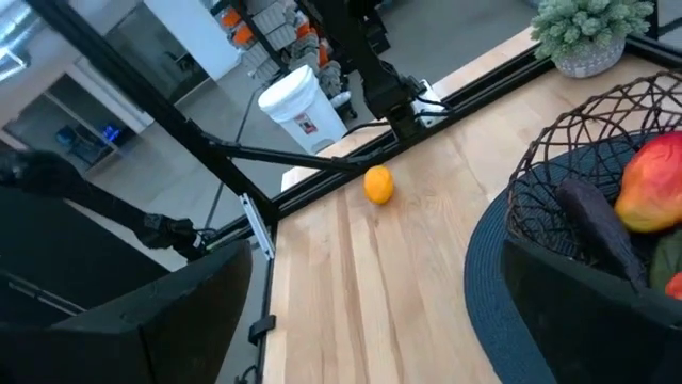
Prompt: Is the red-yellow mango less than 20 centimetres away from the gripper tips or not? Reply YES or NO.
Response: NO

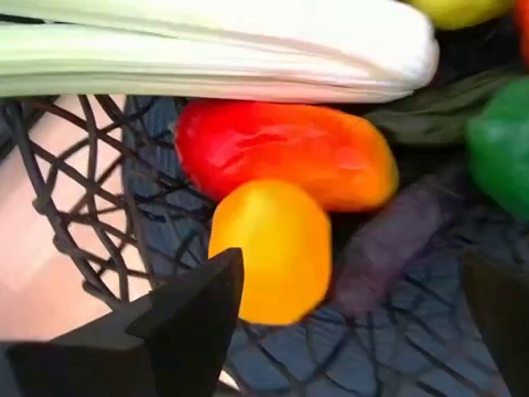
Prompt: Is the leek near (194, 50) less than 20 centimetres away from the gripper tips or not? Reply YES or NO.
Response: YES

